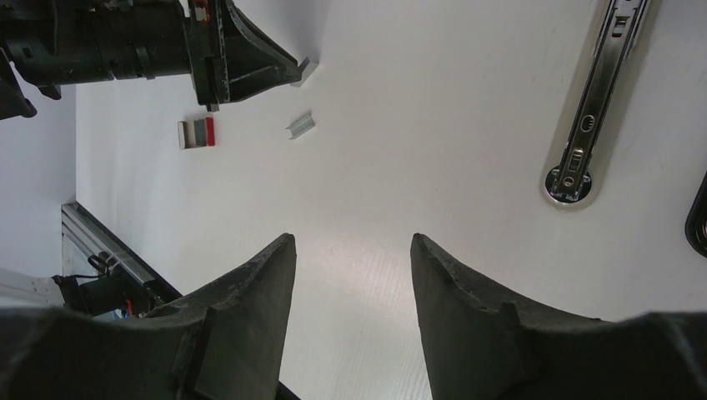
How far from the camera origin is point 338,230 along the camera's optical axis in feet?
1.224

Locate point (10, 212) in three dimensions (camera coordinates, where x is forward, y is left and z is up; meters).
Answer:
(0.737, 0.719, -0.024)

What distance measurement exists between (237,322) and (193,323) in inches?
0.51

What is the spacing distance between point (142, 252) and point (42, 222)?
0.366m

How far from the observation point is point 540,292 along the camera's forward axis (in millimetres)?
271

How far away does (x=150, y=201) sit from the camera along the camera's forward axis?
584mm

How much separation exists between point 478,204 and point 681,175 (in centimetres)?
12.6

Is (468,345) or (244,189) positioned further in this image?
(244,189)

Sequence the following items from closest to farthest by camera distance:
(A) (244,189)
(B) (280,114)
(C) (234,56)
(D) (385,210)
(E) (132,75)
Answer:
(E) (132,75), (C) (234,56), (D) (385,210), (B) (280,114), (A) (244,189)

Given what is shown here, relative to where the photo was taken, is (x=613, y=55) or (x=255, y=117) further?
(x=255, y=117)

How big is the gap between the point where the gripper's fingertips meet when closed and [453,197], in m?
0.174

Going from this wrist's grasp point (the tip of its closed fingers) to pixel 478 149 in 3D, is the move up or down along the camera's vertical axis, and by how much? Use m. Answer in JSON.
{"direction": "up", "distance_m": 0.058}

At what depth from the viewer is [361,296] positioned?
36.7 cm

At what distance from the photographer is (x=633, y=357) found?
0.036 metres

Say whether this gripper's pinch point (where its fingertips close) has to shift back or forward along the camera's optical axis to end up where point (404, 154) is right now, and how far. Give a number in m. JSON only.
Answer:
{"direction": "forward", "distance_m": 0.171}

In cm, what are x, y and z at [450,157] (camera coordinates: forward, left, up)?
(29.8, -7.8, 3.6)

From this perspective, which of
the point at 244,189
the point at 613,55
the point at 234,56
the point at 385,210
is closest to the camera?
the point at 613,55

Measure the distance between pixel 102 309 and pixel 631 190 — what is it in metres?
0.752

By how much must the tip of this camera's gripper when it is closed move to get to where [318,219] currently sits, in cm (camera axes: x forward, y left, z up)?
(23.6, 3.9, -0.4)

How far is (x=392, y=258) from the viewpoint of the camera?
0.341m

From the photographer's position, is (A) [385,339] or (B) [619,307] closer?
(B) [619,307]

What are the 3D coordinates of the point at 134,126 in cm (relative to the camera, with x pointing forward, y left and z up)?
(58.4, 36.5, 12.2)

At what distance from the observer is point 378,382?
36.8 centimetres

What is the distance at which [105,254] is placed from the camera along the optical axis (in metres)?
0.693

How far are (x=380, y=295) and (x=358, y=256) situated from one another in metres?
0.044

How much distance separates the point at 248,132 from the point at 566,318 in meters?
0.415

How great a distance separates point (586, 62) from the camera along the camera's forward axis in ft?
0.780
